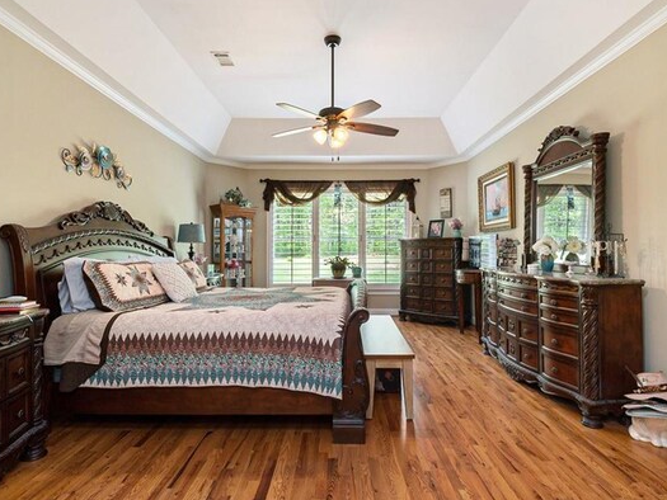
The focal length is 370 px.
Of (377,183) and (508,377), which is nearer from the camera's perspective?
(508,377)

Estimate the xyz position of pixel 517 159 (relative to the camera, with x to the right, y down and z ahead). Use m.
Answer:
(2.25, -1.11, 4.50)

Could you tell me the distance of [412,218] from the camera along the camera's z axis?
6626 millimetres

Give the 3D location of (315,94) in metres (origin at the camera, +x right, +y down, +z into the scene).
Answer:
(-0.22, -1.97, 4.66)

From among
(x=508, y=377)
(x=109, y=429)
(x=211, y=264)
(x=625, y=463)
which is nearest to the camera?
(x=625, y=463)

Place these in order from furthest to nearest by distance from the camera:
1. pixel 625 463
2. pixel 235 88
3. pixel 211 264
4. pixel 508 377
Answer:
pixel 211 264 → pixel 235 88 → pixel 508 377 → pixel 625 463

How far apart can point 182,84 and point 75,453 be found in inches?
142

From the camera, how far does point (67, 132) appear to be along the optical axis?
299cm

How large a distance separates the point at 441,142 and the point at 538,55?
2.51m

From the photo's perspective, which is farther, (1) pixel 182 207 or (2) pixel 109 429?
(1) pixel 182 207

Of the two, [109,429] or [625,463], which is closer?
[625,463]

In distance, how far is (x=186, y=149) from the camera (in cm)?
526

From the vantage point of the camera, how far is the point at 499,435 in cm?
244

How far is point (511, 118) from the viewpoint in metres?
4.39

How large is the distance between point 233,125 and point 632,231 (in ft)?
16.7

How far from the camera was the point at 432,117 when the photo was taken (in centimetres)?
563

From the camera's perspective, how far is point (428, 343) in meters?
4.72

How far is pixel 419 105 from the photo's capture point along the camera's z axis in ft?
16.9

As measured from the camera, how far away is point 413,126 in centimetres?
571

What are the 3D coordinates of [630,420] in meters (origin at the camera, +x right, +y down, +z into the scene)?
(2.04, 1.17, 2.55)

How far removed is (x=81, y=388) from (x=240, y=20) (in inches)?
122

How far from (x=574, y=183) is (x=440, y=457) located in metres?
2.58

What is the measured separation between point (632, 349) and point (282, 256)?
5.11 m
